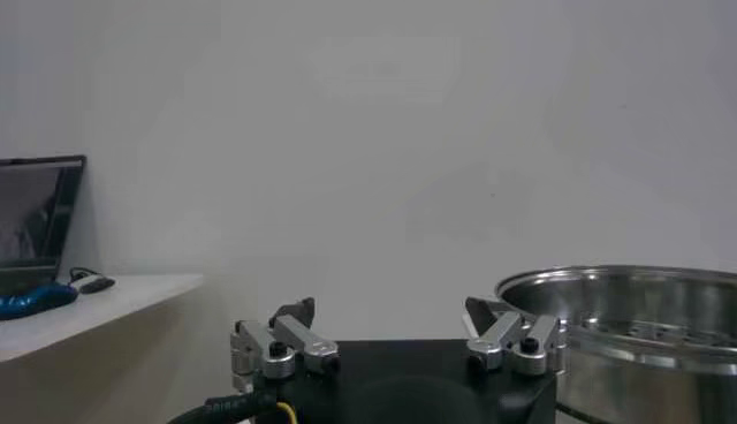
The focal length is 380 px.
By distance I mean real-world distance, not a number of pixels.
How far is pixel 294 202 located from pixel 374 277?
0.652 ft

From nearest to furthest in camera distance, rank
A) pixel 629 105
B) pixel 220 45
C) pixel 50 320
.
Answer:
1. pixel 50 320
2. pixel 629 105
3. pixel 220 45

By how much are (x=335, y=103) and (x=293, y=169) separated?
0.140 metres

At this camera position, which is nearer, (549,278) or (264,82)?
(549,278)

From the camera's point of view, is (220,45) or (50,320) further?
(220,45)

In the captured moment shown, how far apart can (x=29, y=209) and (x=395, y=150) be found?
679 millimetres

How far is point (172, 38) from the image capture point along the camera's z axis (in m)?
0.681

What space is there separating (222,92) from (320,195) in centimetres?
25.7

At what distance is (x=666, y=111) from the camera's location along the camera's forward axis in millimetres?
622

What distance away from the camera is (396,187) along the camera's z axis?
2.194 feet

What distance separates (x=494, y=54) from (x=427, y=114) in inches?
5.86

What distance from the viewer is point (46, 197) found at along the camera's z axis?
27.26 inches

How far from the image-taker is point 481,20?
635 mm

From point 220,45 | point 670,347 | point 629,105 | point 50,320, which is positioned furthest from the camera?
point 220,45

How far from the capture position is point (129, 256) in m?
0.720

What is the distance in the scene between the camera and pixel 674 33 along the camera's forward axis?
61.2 cm

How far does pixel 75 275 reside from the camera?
0.616m

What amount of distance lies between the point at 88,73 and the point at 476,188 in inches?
29.38

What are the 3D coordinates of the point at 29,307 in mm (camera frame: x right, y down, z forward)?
(-403, 107, 441)

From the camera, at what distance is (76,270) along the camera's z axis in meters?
0.635

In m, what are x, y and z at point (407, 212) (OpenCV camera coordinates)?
(0.062, -0.005, 0.671)

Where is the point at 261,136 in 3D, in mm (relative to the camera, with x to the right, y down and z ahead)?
(-199, -142, 682)

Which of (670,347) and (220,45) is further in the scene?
(220,45)
